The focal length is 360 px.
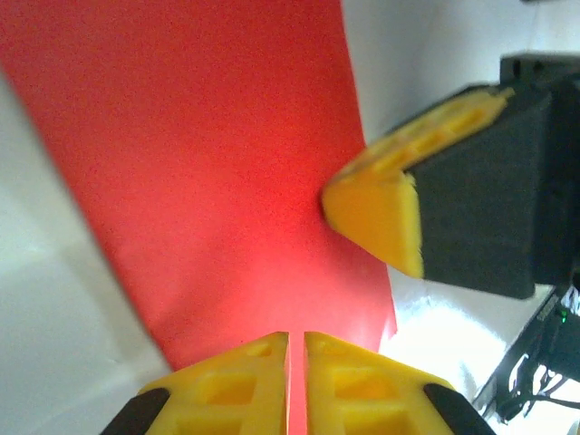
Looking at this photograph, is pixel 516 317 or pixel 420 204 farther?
pixel 516 317

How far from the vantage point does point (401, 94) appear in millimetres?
148

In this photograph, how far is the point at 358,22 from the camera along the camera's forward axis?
0.411 ft

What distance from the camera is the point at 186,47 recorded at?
9.0 cm

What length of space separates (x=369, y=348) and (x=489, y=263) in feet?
0.276

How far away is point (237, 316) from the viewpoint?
0.117 metres

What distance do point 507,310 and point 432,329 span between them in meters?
0.118

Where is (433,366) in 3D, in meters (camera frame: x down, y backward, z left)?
(0.092, -0.217, -0.088)

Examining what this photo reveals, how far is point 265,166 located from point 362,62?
5.6 centimetres

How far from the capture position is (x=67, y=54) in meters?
0.075

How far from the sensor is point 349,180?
0.117 meters

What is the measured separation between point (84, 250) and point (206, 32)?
0.063 meters

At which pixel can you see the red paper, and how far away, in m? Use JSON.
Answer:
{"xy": [208, 154], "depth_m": 0.100}

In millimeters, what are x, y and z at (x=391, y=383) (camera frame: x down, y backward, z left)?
(31, -65, -19)

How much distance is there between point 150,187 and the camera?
0.300 feet

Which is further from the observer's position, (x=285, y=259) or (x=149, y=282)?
(x=285, y=259)

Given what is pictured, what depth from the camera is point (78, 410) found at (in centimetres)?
9.1

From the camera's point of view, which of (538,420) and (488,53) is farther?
(538,420)
